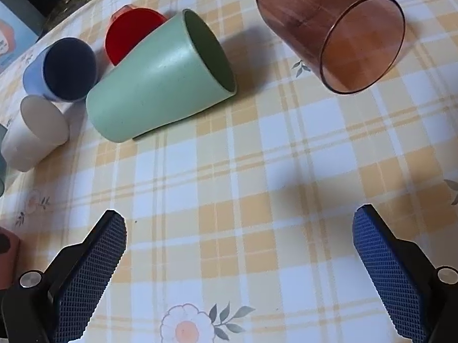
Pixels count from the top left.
Would you mind estimating how wide the green cup near (178,70) is?
1) 3.4 cm
2) 1.9 cm
3) 6.2 cm
3
Which is nearer to us in this shot, the blue cup near (63,73) or the green cup near (178,70)?
1) the green cup
2) the blue cup
1
